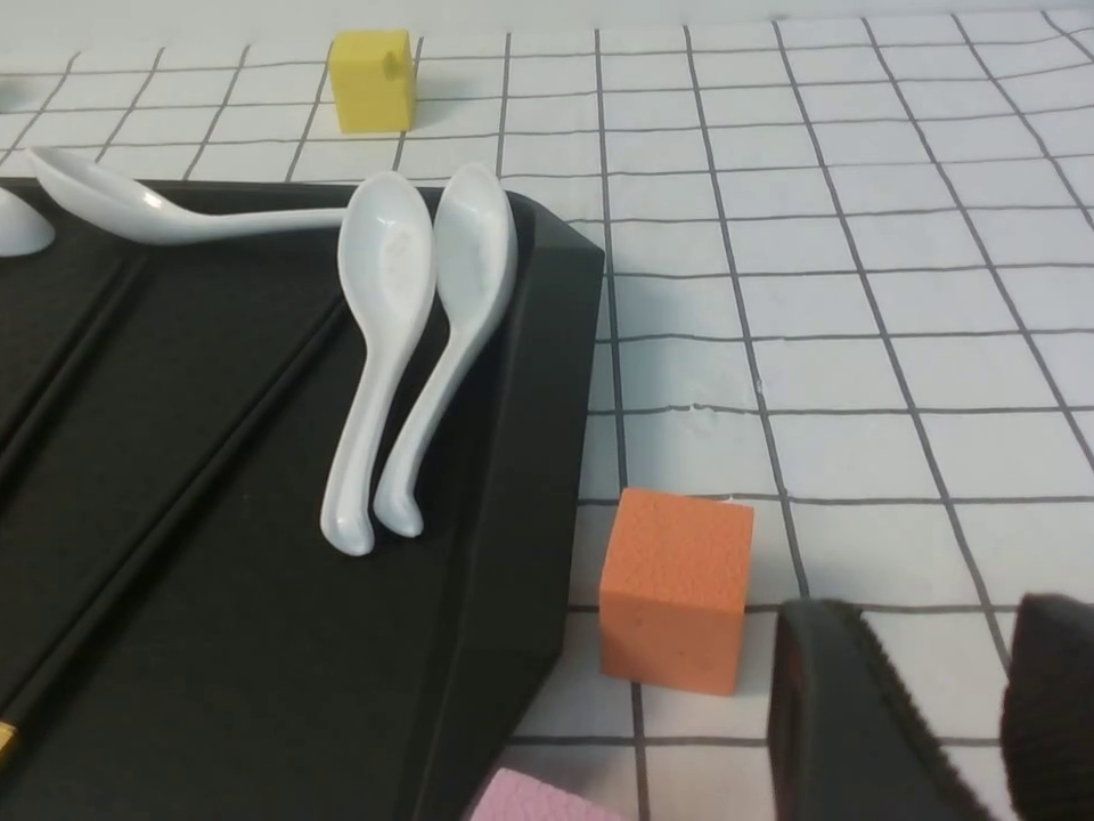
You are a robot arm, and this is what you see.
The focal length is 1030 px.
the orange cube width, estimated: 1.5 in
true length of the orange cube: 2.1 in
